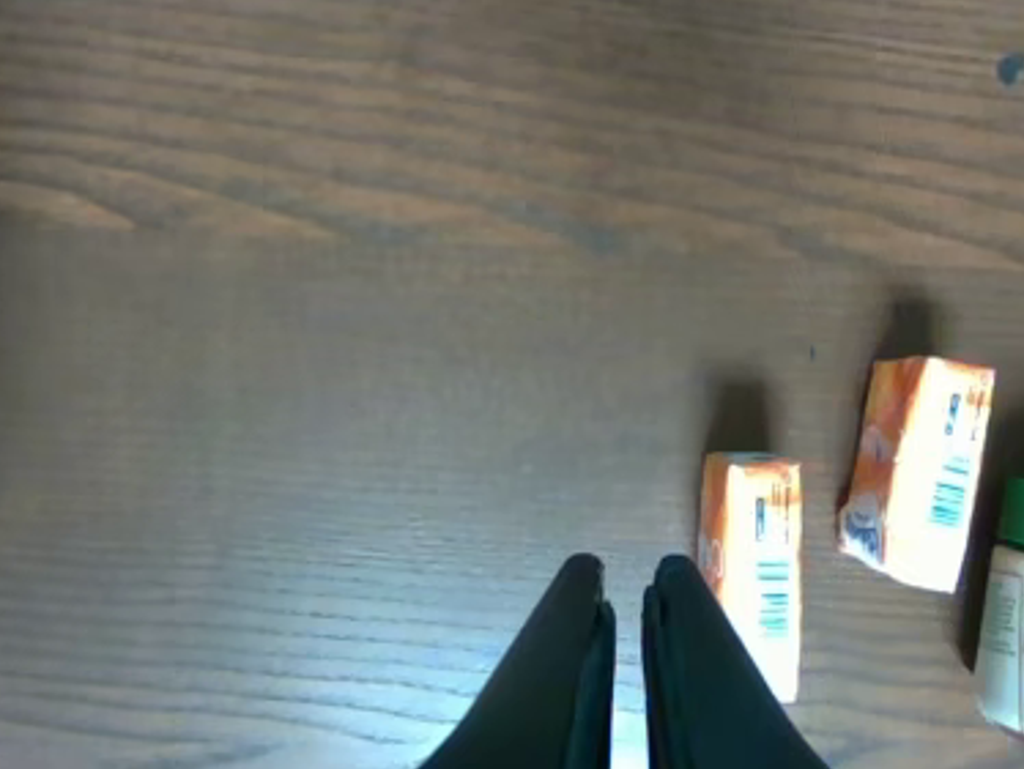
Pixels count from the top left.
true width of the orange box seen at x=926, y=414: 0.041 m
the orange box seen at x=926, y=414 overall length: 0.072 m
